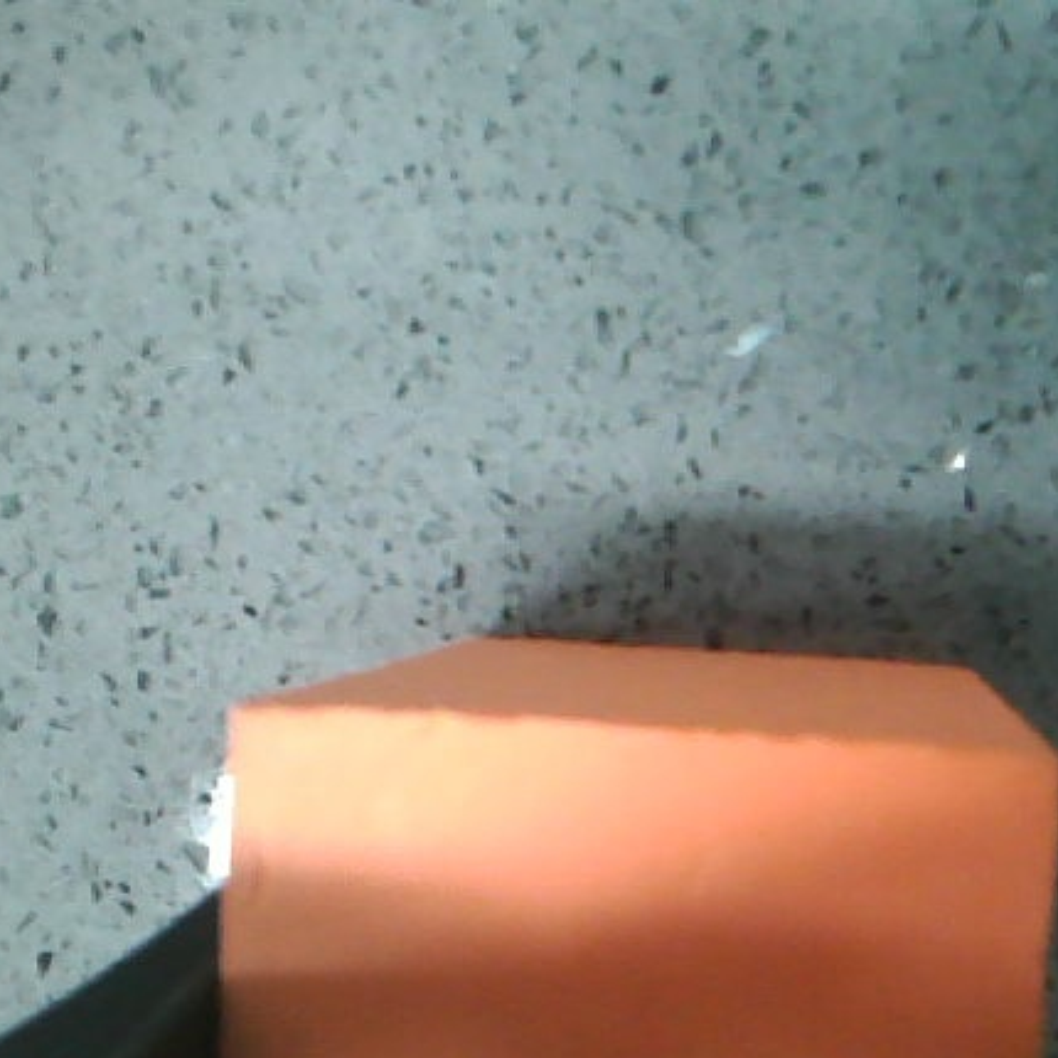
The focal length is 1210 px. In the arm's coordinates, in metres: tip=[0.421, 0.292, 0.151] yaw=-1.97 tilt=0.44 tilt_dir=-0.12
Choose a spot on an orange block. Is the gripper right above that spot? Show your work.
Orange block: pixel (633, 914)
Where the gripper would land: (741, 894)
Error right in the image ≈ -0.004 m
Error up in the image ≈ 0.006 m
Image right, in the arm's axes = (cos(yaw), sin(yaw)) = (cos(-1.97), sin(-1.97)) = (-0.389, -0.921)
Image up, in the arm's axes = (-sin(yaw), cos(yaw)) = (0.921, -0.389)
Move = error right * image right + error up * image up = -0.004 * (-0.389, -0.921) + 0.006 * (0.921, -0.389) = (0.007, 0.001) m
Target = tip + move = (0.421, 0.292) + (0.007, 0.001) = (0.428, 0.293) m
Length of the move = sqrt(0.007^2 + 0.001^2) = 0.007 m
Lined up (within 0.02 m)? 0.007 < 0.02, so yes
